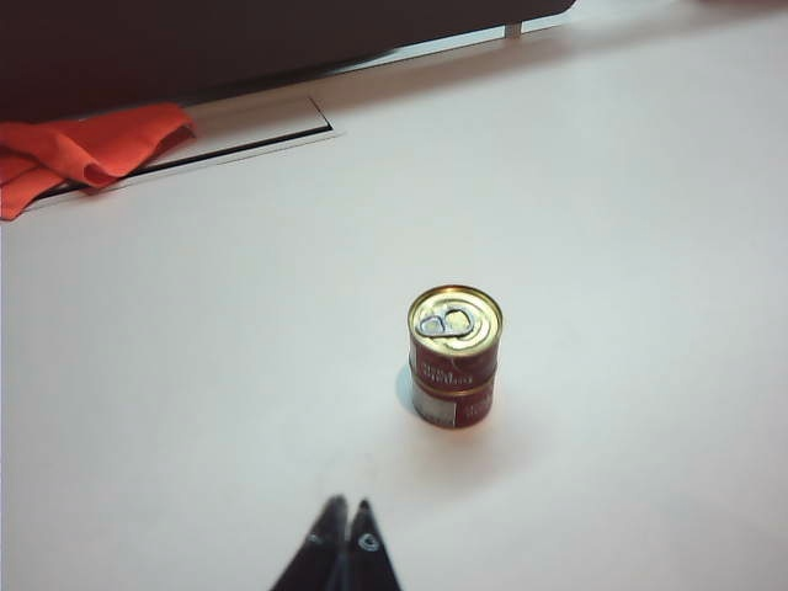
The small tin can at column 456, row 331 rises seven centimetres from the work surface.
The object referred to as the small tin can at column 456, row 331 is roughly nine centimetres long.
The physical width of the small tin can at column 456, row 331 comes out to five centimetres.
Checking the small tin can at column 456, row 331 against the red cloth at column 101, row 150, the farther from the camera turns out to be the red cloth.
